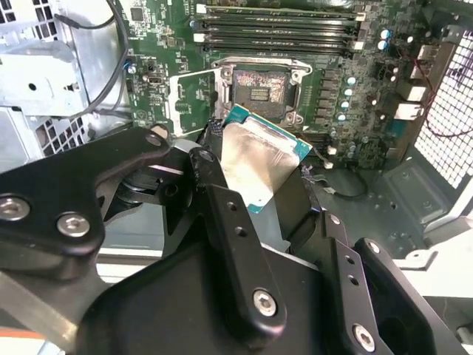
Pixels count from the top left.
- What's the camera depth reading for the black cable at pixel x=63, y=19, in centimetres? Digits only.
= 27.9
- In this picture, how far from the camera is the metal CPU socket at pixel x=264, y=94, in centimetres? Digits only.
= 31.2
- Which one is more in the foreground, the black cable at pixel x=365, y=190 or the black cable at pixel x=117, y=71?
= black cable at pixel x=117, y=71
